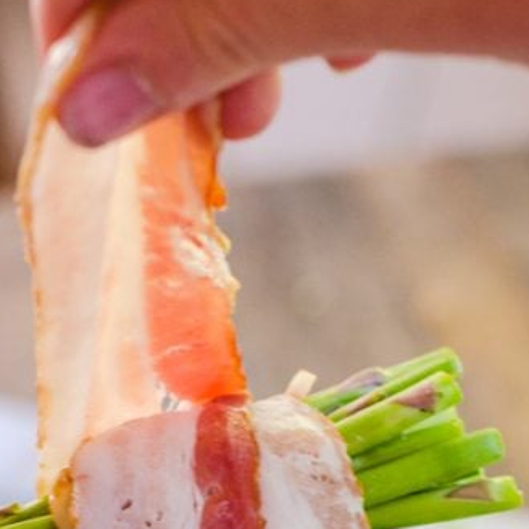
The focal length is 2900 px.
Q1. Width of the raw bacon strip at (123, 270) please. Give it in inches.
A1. Approximately 1.5 in.

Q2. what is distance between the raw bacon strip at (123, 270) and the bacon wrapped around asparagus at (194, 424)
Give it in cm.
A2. The distance is about 5.7 cm.

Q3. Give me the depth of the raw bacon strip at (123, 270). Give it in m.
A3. Roughly 0.566 m.

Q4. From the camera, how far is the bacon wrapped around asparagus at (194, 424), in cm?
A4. Depth: 52.2 cm.

